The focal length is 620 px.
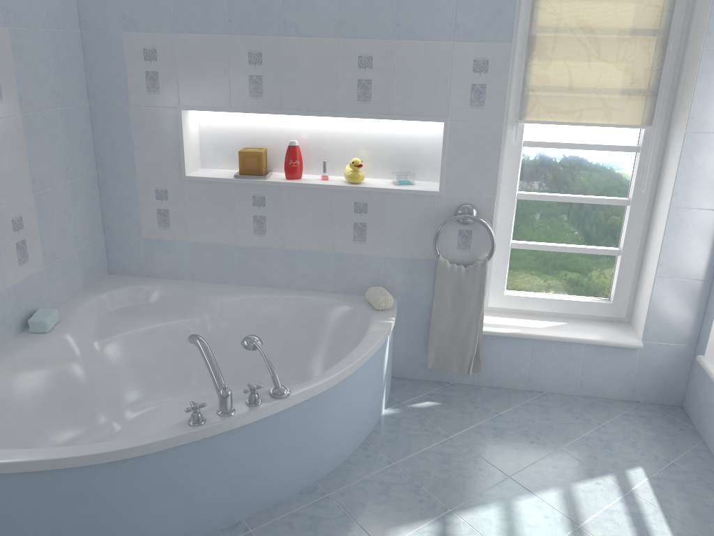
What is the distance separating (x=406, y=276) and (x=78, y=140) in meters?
1.70

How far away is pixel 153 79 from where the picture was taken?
292 cm

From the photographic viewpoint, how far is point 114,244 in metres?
3.24

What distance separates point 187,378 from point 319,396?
3.09 ft

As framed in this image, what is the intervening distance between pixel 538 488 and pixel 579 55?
187cm

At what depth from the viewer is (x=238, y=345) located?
3.04m

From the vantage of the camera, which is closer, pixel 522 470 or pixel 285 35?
pixel 522 470

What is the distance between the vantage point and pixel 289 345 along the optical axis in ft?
10.2

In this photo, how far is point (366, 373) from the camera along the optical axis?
2.62 m

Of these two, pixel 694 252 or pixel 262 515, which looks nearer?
pixel 262 515

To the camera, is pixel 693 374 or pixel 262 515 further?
pixel 693 374

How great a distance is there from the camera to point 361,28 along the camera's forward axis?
2.70 meters

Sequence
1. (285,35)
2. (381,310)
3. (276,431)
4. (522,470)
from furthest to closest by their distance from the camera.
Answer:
(381,310) → (285,35) → (522,470) → (276,431)

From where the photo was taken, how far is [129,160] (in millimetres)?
3073

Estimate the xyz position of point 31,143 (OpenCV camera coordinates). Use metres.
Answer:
(-1.38, -0.53, 2.61)

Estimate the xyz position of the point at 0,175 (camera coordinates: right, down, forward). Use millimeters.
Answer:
(-1409, -365, 2443)

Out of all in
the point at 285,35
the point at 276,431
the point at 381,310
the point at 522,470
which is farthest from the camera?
the point at 381,310

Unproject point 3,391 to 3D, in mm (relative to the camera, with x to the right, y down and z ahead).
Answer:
(-1362, 475, 2385)

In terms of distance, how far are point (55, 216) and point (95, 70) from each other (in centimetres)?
73

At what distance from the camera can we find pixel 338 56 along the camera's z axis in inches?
109

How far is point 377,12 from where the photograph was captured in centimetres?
267

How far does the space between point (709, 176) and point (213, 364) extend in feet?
7.32

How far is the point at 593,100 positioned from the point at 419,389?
5.28 ft
